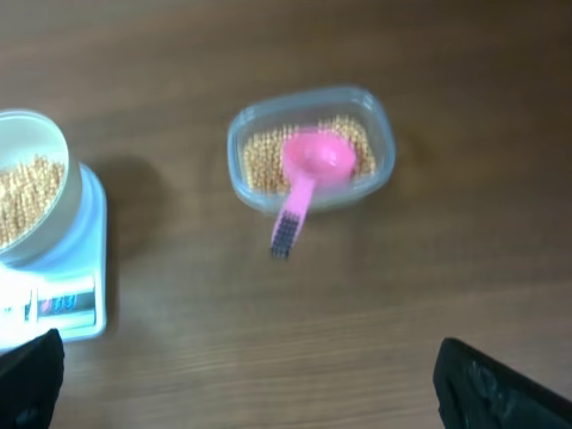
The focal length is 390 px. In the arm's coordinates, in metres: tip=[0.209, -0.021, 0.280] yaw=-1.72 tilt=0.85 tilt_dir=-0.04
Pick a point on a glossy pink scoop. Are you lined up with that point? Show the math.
Glossy pink scoop: at (318, 154)
Going straight down, the gripper lands at: (290, 377)
Error right in the picture ≈ 0.039 m
Error up in the picture ≈ 0.222 m
Picture right, in the arm's axes = (cos(yaw), sin(yaw)) = (cos(-1.72), sin(-1.72)) = (-0.149, -0.989)
Picture up, in the arm's axes = (-sin(yaw), cos(yaw)) = (0.989, -0.149)
Move = error right · picture right + error up · picture up = 0.039 · (-0.149, -0.989) + 0.222 · (0.989, -0.149) = (0.214, -0.072) m
Target = tip + move = (0.209, -0.021) + (0.214, -0.072) = (0.423, -0.093) m
Distance to move = √(0.214² + (-0.072)²) = 0.226 m
Lined up (within 0.02 m)? 0.226 ≥ 0.02, so no
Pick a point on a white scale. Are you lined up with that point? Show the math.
White scale: at (37, 297)
Going straight down, the gripper lands at: (290, 377)
Error right in the picture ≈ -0.268 m
Error up in the picture ≈ 0.077 m
Picture right, in the arm's axes = (cos(yaw), sin(yaw)) = (cos(-1.72), sin(-1.72)) = (-0.149, -0.989)
Picture up, in the arm's axes = (-sin(yaw), cos(yaw)) = (0.989, -0.149)
Move = error right · picture right + error up · picture up = -0.268 · (-0.149, -0.989) + 0.077 · (0.989, -0.149) = (0.116, 0.254) m
Target = tip + move = (0.209, -0.021) + (0.116, 0.254) = (0.325, 0.233) m
Distance to move = √(0.116² + 0.254²) = 0.279 m
Lined up (within 0.02 m)? 0.279 ≥ 0.02, so no
